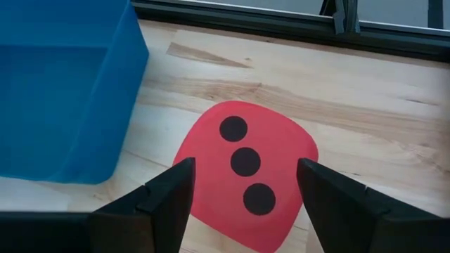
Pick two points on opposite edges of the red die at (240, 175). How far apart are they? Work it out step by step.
Real size ~ 7.7 cm
Endpoints: (215, 228), (273, 111)
Apparent size = sqrt((273 - 215)**2 + (228 - 111)**2) = 131 px
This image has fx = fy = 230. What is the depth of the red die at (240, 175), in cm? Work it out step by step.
Depth = focal length * real size / apparent size = 230 * 7.7 / 131 = 13.5 cm
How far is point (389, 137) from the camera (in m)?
0.203
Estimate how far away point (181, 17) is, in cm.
28.6
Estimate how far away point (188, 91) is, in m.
0.251
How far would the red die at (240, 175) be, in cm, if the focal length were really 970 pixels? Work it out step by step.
Depth = focal length * real size / apparent size = 970 * 7.7 / 131 = 57.0 cm
